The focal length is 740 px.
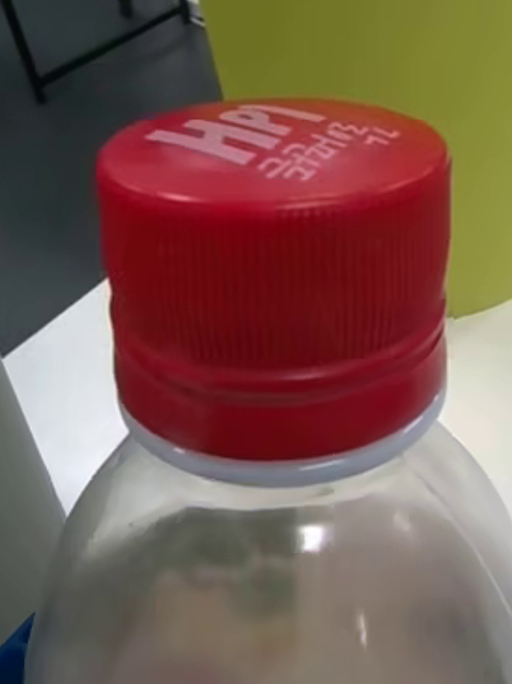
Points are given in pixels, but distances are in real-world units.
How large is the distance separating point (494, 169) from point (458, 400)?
97mm

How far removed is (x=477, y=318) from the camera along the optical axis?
1.119 ft

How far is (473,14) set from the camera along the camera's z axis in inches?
8.85

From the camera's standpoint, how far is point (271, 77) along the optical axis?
26.8 cm

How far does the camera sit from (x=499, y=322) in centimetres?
33.7

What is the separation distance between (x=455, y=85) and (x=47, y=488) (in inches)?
7.18

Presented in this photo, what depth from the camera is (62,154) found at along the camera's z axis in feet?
6.177

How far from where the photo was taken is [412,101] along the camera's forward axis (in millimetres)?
251

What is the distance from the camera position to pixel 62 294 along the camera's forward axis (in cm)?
151.5

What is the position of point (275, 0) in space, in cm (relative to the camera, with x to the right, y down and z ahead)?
(0.7, -11.1, 24.1)

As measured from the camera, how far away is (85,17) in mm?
2452

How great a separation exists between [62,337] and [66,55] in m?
2.163

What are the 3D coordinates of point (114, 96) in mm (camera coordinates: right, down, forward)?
(-385, -674, 2060)

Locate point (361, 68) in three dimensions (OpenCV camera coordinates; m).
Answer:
(0.035, -0.091, 0.245)

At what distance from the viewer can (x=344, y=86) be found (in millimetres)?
253
